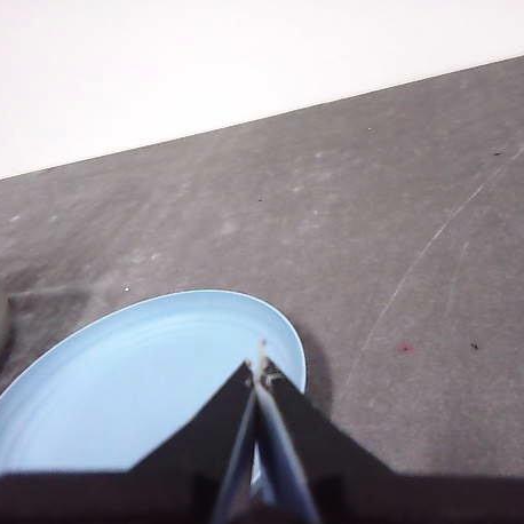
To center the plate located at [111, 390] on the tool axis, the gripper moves 9.5 cm left and 12.0 cm down.
